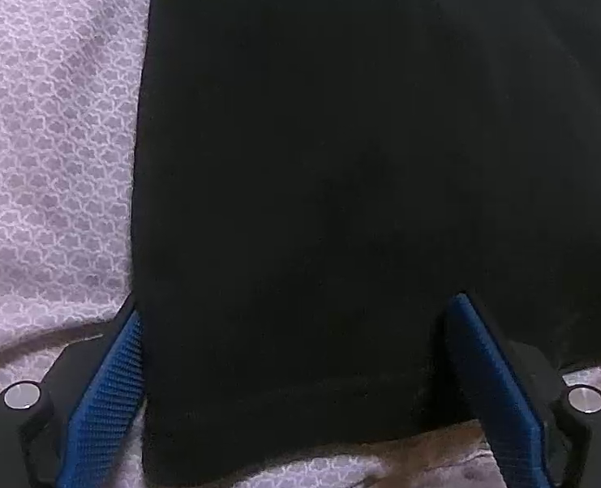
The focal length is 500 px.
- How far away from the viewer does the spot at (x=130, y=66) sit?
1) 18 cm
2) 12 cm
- 2
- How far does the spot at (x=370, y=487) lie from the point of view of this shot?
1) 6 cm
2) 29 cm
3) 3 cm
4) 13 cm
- 4
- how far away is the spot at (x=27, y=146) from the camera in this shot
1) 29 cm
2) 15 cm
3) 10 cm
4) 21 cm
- 3
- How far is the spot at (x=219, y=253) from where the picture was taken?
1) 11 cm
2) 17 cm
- 1
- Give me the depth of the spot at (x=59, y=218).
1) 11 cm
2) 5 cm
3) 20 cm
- 1
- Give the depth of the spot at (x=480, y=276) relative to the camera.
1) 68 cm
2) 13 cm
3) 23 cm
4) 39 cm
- 2
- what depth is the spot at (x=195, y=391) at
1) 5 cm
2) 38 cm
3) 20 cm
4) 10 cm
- 4
